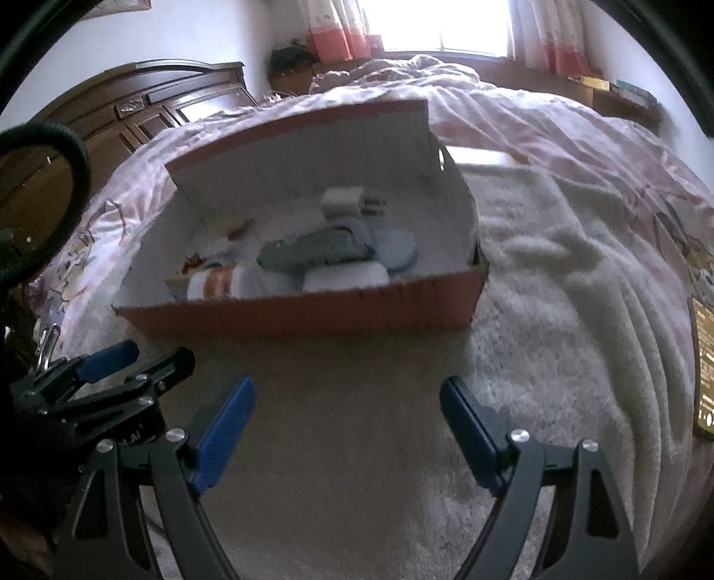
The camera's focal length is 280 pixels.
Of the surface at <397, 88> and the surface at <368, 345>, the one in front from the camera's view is the surface at <368, 345>.
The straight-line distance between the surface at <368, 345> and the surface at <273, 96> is 83.5 inches.
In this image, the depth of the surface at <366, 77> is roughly 29.9 inches.
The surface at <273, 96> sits 59.6 inches from the camera.
